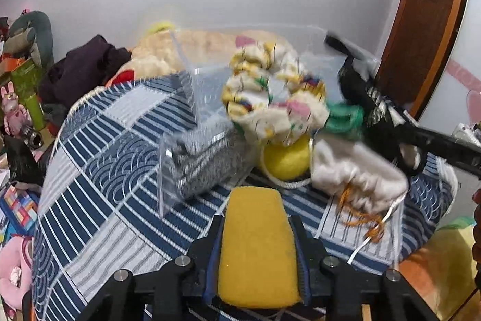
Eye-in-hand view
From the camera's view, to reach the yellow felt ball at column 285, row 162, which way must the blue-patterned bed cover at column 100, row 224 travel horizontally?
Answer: right
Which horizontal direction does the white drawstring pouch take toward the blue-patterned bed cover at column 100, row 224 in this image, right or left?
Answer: left
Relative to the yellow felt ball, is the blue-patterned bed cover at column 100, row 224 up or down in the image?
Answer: down
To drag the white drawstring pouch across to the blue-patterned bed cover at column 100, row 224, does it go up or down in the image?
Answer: down
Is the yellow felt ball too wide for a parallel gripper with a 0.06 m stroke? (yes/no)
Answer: No.
